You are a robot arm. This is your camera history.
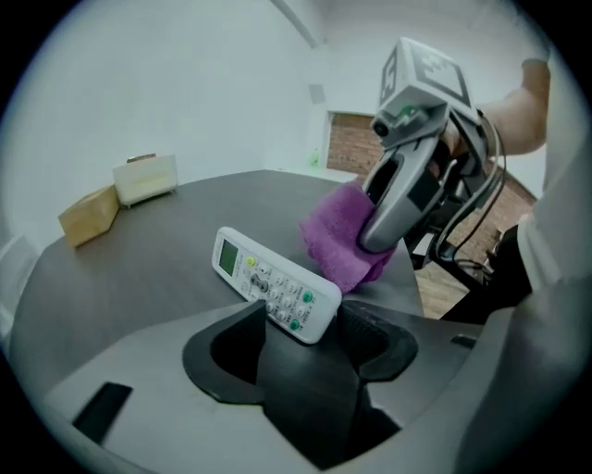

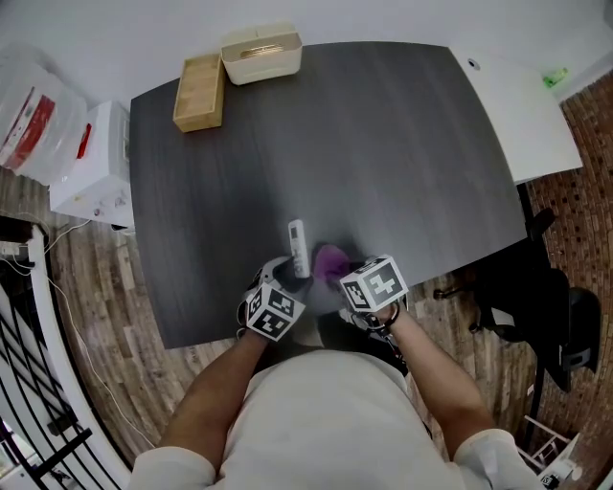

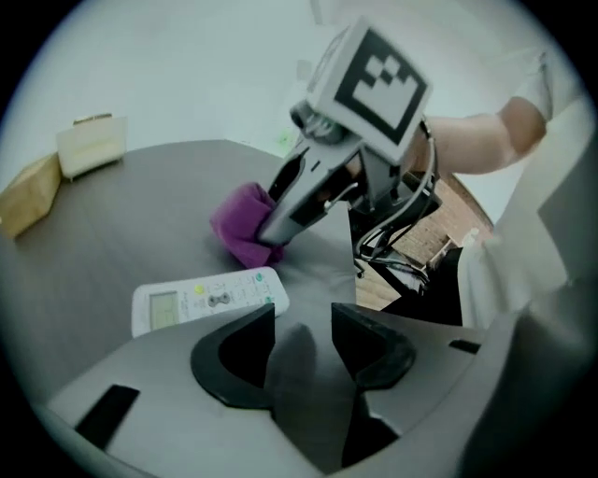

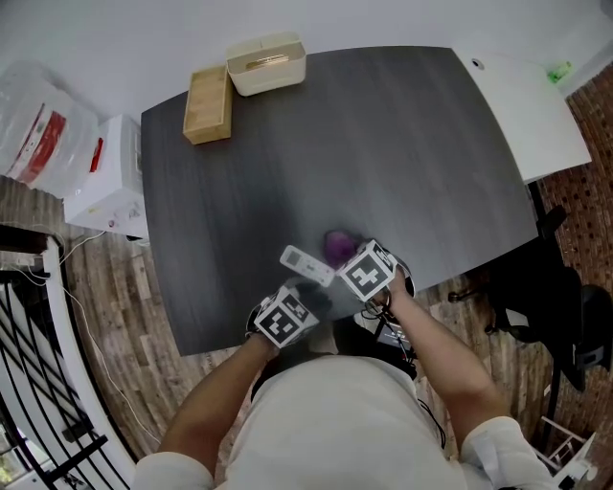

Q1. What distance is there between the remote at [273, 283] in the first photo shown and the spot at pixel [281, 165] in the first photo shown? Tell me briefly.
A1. Looks like 118.2 cm.

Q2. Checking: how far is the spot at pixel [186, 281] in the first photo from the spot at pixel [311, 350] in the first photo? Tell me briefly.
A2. About 14.0 cm, straight-line.

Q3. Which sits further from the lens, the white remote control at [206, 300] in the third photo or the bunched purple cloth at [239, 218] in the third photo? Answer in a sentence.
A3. The bunched purple cloth sits farther back.

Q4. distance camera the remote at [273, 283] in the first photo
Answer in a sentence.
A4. It's 10.8 cm away.

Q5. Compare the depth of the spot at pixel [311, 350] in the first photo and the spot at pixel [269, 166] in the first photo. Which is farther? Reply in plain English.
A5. Looks like the spot at pixel [269, 166] in the first photo.

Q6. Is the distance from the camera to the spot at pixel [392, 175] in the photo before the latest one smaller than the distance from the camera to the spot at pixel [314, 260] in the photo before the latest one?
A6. Yes

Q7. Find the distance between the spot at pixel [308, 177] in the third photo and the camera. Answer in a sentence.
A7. The depth is 11.5 cm.

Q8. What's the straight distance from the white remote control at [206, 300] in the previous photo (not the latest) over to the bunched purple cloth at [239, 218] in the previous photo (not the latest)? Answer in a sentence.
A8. I get 8.0 cm.

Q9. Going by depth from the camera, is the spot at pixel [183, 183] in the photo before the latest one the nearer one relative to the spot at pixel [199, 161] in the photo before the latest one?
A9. Yes

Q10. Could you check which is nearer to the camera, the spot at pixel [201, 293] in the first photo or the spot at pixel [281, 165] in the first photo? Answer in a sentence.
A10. The spot at pixel [201, 293] in the first photo is closer to the camera.

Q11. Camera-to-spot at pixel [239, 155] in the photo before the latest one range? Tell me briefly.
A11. Estimated at 51.7 cm.

